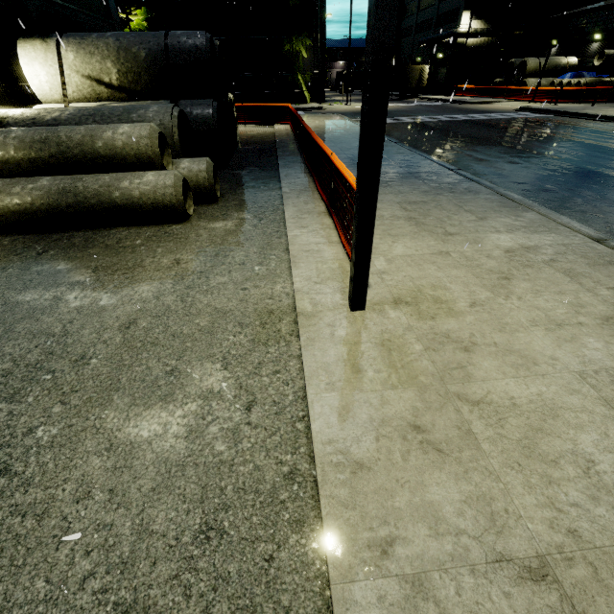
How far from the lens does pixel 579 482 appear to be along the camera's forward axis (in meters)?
2.09

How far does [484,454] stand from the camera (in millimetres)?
2260

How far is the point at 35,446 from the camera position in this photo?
2.55m

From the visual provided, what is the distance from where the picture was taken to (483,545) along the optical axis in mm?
1822

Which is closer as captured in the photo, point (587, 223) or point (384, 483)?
point (384, 483)

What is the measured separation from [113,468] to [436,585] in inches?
91.9

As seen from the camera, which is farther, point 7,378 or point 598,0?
point 598,0

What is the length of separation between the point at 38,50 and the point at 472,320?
45.0ft

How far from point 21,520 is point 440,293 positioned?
4437 millimetres

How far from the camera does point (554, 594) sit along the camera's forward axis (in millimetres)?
1644

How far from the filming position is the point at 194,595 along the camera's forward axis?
70.2 inches

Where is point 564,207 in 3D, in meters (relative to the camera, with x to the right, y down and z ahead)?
(5.95, -2.29, 7.09)

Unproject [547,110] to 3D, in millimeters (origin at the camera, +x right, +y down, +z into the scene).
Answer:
(18188, -14848, 23234)

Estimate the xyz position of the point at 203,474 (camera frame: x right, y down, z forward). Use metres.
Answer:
(-0.78, 1.27, 2.33)

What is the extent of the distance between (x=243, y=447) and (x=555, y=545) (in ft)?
6.96

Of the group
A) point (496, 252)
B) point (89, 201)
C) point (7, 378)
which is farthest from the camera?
point (89, 201)

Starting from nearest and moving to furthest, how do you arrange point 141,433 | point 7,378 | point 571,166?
point 141,433
point 7,378
point 571,166

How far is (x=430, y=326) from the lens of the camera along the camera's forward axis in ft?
11.2

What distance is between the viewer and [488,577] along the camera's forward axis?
1.71m

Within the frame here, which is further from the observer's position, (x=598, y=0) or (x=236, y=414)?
(x=598, y=0)

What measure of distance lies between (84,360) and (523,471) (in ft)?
13.6

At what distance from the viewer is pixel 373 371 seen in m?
2.92

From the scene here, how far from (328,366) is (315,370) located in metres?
0.14
